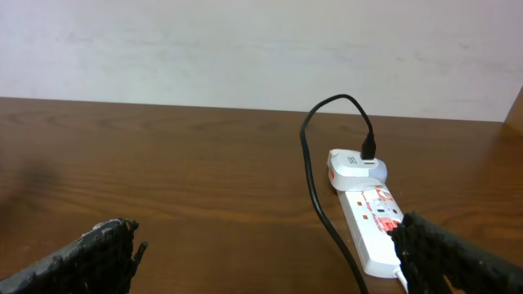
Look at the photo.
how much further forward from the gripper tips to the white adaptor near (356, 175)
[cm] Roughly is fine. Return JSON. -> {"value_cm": 22}
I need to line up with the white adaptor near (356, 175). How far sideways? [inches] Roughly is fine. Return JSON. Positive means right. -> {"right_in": 5}
